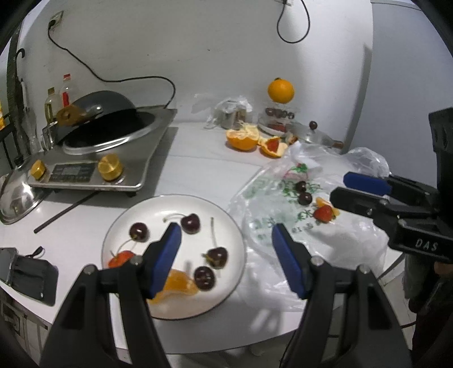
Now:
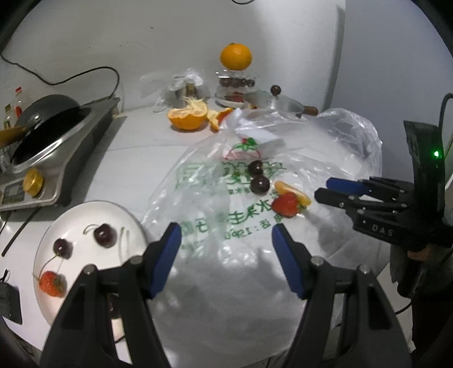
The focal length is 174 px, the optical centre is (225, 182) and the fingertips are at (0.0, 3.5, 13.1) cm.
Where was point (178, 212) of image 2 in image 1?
[251, 212]
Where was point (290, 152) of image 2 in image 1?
[325, 177]
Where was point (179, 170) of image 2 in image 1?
[255, 182]
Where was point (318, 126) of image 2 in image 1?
[347, 159]
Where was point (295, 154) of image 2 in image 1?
[328, 179]
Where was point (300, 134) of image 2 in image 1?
[334, 164]
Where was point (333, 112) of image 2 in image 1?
[359, 150]
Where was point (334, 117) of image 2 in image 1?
[359, 154]
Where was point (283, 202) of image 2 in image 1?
[321, 211]
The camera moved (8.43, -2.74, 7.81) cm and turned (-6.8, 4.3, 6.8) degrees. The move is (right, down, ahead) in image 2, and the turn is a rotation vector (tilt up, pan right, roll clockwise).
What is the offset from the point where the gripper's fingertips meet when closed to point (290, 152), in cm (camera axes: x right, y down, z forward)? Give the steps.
Match in image 1: (325, 177)
Lens distortion: too large to triangulate
Depth by eye: about 27.9 cm
Right of the camera: about 11.1 cm
Down from the camera: about -5.1 cm
From the fingertips = (right, down, depth) - fingertips = (11.1, -5.1, 27.9) - (0.0, 3.5, 13.1) = (11.1, -8.6, 14.8) cm
Between the fingers? no
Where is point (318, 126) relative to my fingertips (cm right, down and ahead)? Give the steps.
Match in image 1: (347, 159)
Lens distortion: too large to triangulate
Depth by eye: about 22.4 cm
Right of the camera: about 13.9 cm
Down from the camera: about -8.4 cm
From the fingertips = (right, down, depth) - fingertips = (13.9, -8.4, 22.4) - (0.0, 3.5, 13.1) = (13.9, -11.9, 9.3) cm
Between the fingers? no
